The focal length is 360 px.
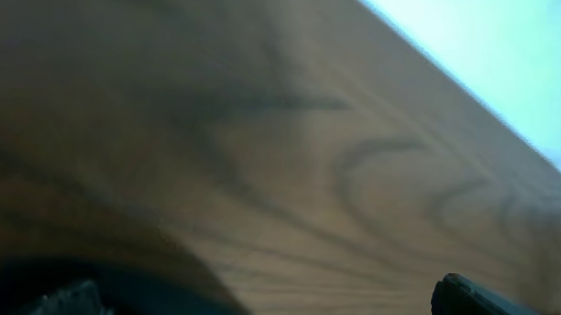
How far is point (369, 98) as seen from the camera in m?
0.217

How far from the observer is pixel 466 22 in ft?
0.764

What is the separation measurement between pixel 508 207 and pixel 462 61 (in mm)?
184

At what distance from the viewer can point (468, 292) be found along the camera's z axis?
0.267 feet

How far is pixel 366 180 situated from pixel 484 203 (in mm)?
181

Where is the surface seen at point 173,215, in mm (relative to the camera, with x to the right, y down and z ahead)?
(-40, 22, 133)

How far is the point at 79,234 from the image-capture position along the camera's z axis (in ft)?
0.366

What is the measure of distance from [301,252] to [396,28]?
15.9 centimetres

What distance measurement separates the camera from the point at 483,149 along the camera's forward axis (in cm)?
33.0

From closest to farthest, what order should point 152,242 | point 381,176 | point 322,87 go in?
point 152,242, point 322,87, point 381,176

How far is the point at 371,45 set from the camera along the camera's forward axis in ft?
0.721

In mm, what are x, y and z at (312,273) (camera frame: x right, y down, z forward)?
(16, 59, 181)

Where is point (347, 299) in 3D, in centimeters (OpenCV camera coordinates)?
(3.7, 7.9, 19.9)

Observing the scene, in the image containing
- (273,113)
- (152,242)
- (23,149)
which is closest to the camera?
(23,149)

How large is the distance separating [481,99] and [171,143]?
11.70 inches

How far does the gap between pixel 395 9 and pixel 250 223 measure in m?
0.164

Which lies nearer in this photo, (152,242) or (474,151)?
(152,242)

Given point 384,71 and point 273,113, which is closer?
point 273,113

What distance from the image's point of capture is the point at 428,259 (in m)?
0.259

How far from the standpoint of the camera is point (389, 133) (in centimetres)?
23.0

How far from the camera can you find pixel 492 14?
0.224 m

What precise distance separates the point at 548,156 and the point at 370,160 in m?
0.373

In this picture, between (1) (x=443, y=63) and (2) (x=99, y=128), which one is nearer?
(2) (x=99, y=128)
